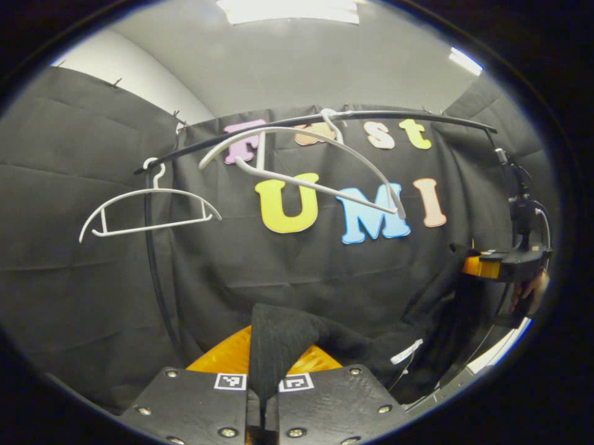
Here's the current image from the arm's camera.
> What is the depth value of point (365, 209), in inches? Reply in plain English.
From the lens, point (365, 209) is about 33in away.
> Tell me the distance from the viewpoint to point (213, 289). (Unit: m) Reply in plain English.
From where the picture was taken, point (213, 289) is about 0.81m away.
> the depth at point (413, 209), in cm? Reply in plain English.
From where the picture was taken, point (413, 209) is about 80cm away.
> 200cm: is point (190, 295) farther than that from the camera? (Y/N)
N
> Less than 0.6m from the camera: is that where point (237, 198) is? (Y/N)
N
